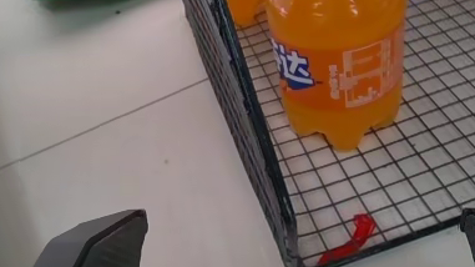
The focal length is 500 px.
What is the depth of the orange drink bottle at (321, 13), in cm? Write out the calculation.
Actual size ≈ 5.9 cm
Edge pixels: (267, 14), (405, 12)
Size in pixels = √((405 − 267)² + (14 − 12)²) = 138 px
Depth = focal length × actual size ÷ size in pixels = 500 × 5.9 ÷ 138 = 21.4 cm
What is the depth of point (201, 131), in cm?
28.6
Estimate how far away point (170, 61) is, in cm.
33.4
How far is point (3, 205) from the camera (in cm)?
27.8
